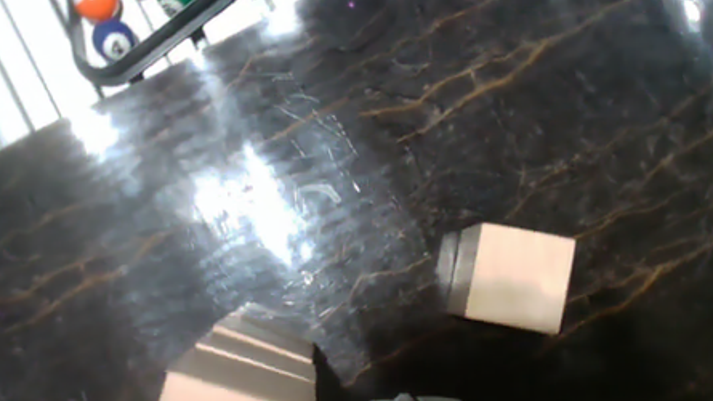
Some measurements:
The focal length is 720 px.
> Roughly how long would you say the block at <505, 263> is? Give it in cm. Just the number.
7.6
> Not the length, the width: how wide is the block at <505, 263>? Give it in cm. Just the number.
4.9
